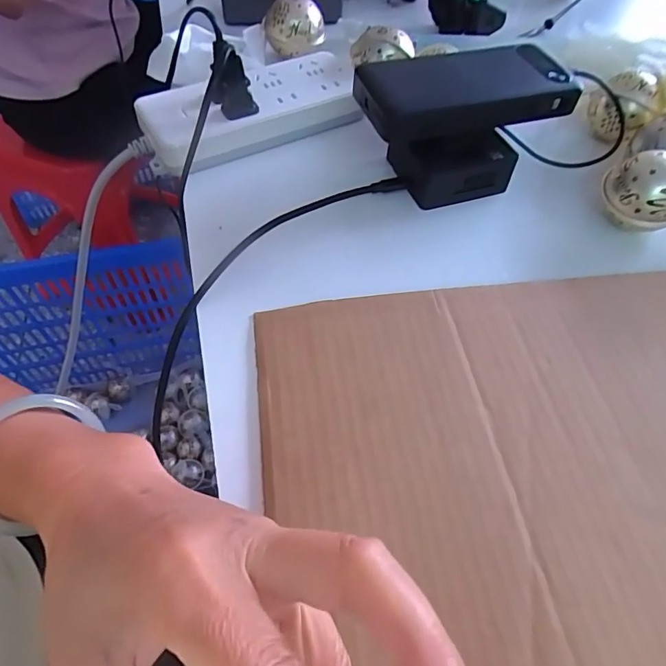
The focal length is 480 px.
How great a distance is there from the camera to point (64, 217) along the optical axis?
1.099 metres

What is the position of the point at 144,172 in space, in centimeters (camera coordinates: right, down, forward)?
(-52.9, -45.0, 133.6)

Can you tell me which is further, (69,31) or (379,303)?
(69,31)

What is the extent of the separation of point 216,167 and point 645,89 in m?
0.344

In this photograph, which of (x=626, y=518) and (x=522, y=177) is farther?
(x=522, y=177)

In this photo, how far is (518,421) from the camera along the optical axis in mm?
253

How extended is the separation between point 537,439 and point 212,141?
305 millimetres

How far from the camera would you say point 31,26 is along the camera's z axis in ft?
2.239

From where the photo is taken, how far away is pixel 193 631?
0.122 m

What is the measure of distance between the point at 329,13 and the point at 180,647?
1.942 ft

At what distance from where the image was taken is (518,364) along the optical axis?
0.275 metres

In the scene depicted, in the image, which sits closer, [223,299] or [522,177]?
[223,299]

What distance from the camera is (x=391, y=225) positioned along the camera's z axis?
36.6 cm

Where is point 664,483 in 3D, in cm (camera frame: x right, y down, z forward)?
(16.4, 7.4, 23.5)

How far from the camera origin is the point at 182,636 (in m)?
0.123

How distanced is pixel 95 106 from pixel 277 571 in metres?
0.948

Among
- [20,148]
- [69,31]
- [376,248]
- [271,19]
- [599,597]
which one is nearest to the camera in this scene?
[599,597]

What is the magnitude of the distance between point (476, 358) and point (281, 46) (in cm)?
36.4

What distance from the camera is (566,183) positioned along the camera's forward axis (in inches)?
15.30

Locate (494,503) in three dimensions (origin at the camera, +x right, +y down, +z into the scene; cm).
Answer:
(7.7, 8.2, 22.7)

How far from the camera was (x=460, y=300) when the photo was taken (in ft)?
0.981

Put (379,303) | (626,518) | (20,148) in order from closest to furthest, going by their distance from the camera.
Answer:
1. (626,518)
2. (379,303)
3. (20,148)

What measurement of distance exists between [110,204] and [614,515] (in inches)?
41.21
